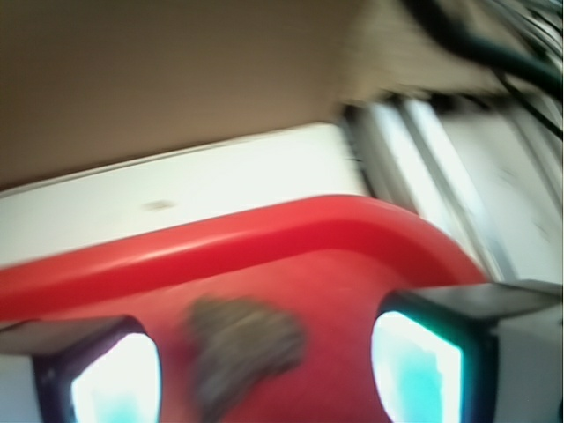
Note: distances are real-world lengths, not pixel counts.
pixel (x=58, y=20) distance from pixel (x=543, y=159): 257 millimetres
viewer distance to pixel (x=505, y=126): 175 millimetres
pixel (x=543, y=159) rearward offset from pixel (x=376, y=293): 44 millimetres
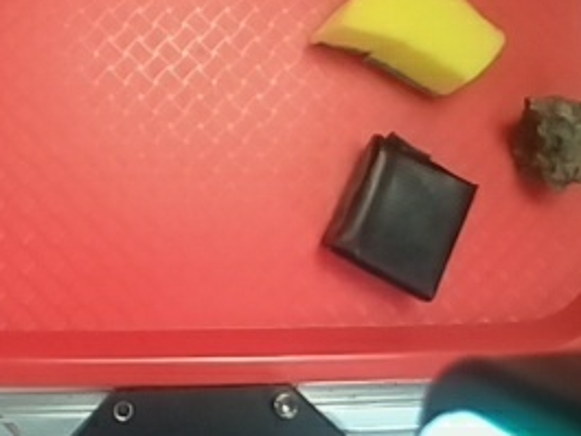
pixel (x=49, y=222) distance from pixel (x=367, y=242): 127 millimetres
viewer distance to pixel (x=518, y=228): 327 millimetres
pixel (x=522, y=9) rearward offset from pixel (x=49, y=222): 45 millimetres
